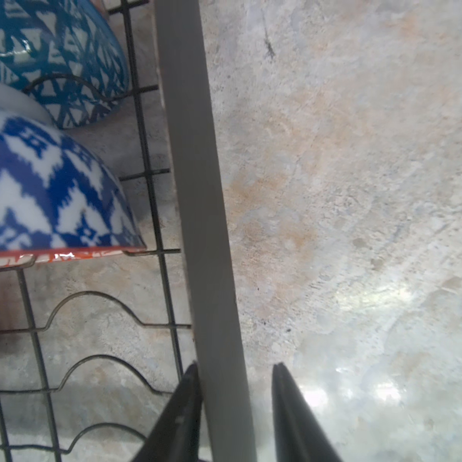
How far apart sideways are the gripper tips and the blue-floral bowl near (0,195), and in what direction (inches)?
2.1 inches left, approximately.

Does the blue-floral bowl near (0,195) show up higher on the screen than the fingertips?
Yes.

